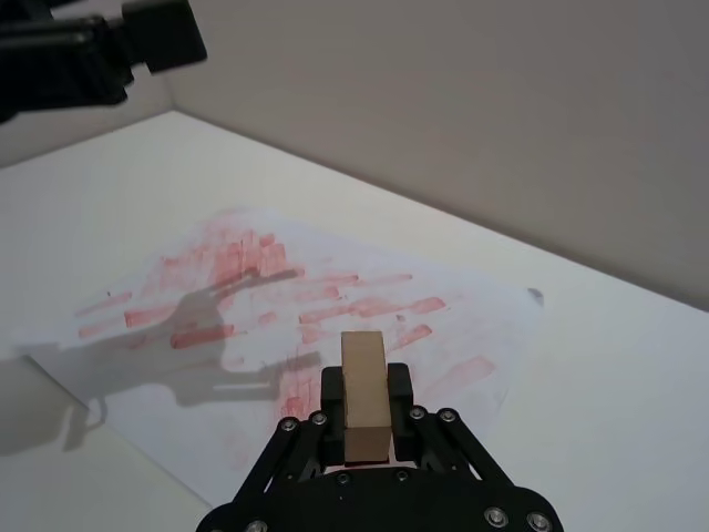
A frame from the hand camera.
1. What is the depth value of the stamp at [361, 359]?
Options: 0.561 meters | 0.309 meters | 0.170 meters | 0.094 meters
0.170 meters
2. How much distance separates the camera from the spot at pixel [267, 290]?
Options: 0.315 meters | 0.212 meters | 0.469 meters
0.315 meters
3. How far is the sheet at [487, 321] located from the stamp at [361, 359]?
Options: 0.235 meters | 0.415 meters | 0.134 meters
0.134 meters
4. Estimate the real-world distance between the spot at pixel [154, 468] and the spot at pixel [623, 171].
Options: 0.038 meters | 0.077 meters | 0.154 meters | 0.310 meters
0.310 meters
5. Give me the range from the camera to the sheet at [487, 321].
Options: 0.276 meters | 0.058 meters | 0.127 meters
0.276 meters
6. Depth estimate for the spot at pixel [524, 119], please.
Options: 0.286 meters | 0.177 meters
0.286 meters
